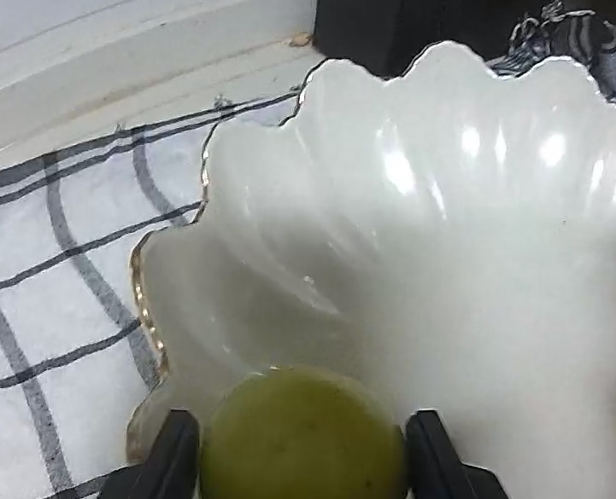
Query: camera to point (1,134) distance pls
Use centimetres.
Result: 30.5
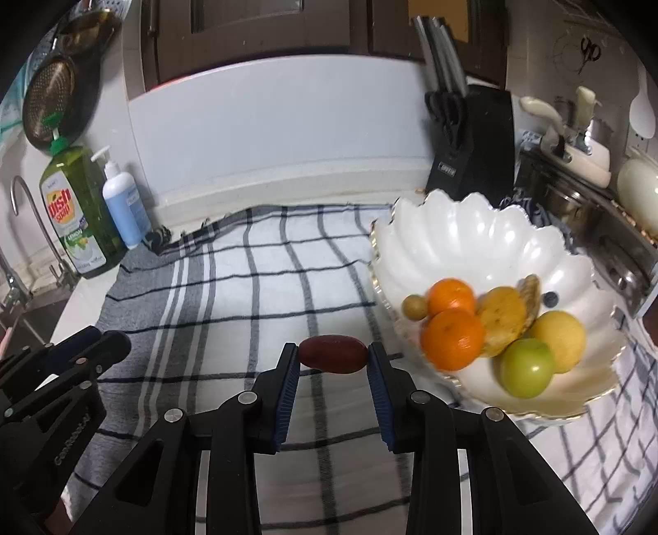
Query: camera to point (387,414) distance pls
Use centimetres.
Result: 7.5
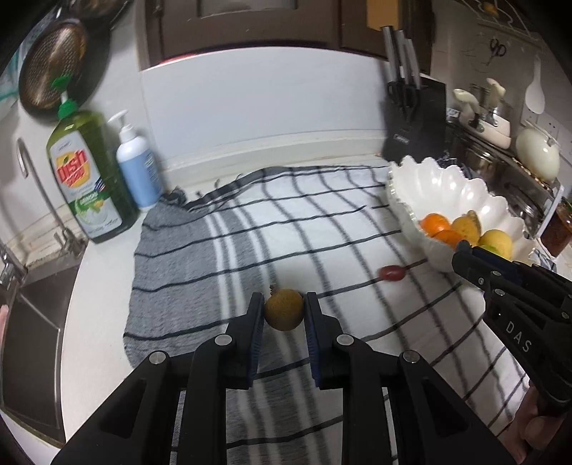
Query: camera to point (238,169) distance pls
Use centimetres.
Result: 41.5
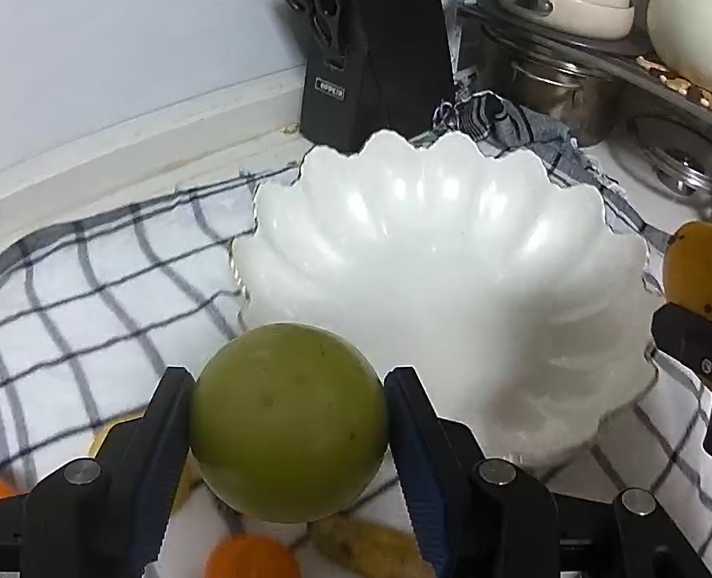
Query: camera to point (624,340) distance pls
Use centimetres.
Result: 29.0
